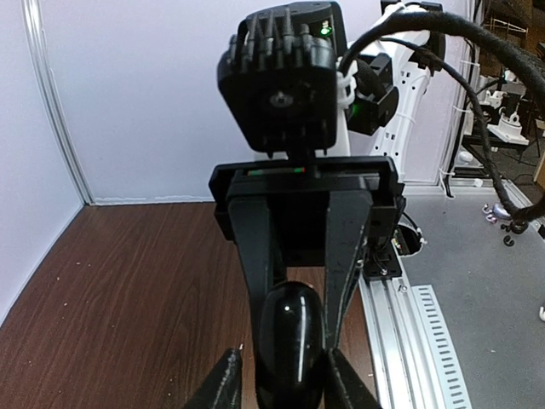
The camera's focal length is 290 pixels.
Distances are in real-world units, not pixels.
Distance of the spot at pixel x=124, y=334 relative to the spot at pixel x=349, y=349? Around 13.7 inches.
Tell me the distance from the viewpoint to the spot at pixel x=367, y=379. Around 12.8 inches.
From the camera, how far is the spot at pixel x=207, y=357? Around 14.3 inches.
Give me the depth of the spot at pixel x=349, y=349. Around 14.3 inches.
Tell me if the spot at pixel x=124, y=334 is farther away than the spot at pixel x=441, y=87. No.
